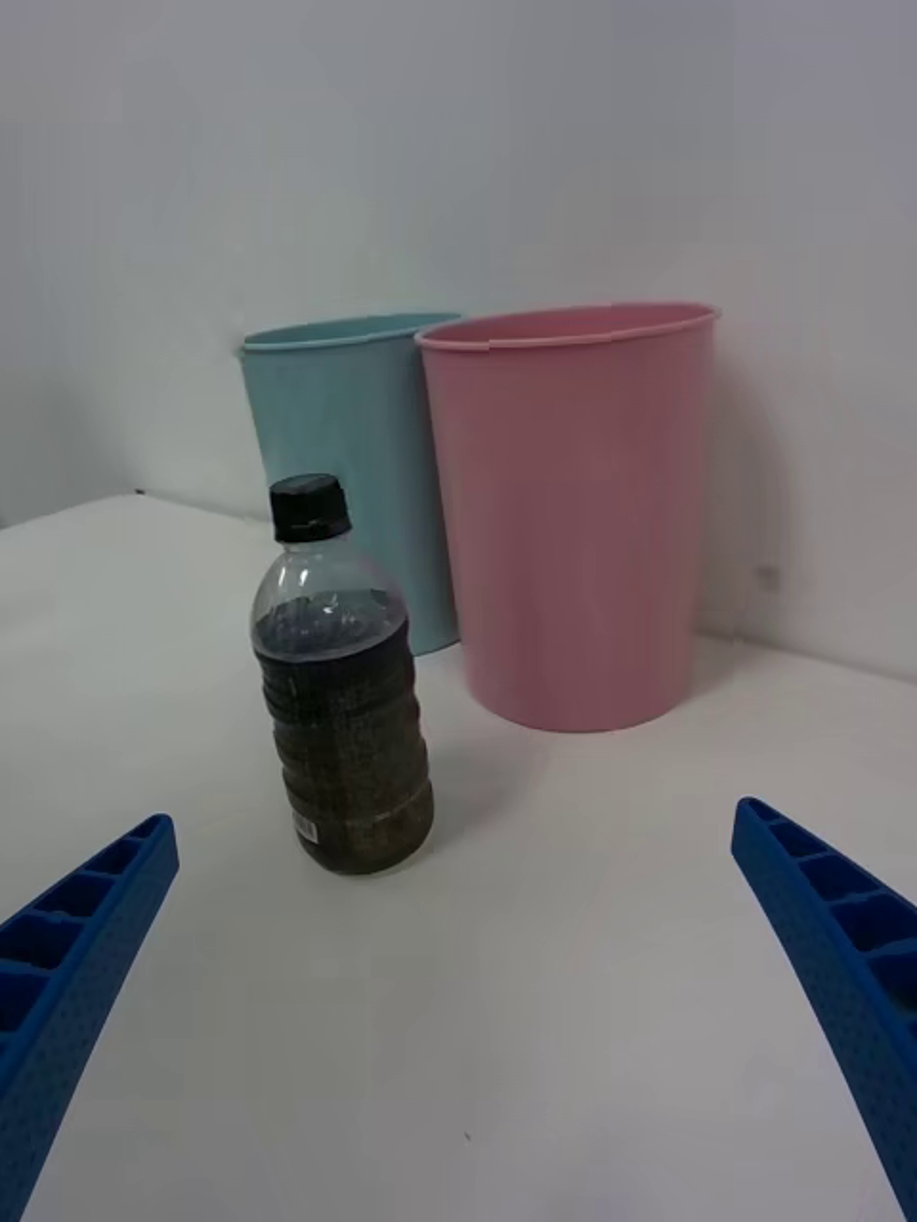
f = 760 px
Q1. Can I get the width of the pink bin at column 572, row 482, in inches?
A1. Probably around 5.6 inches.

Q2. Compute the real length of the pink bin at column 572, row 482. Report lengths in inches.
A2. Around 10.3 inches long.

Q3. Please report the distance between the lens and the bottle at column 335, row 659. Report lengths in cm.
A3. Roughly 30.5 centimeters from the viewpoint.

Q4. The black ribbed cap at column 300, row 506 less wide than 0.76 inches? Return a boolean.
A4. false

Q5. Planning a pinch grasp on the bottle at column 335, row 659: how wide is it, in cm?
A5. Somewhere near 6.5 centimeters.

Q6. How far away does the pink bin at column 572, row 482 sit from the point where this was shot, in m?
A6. The depth is 0.375 meters.

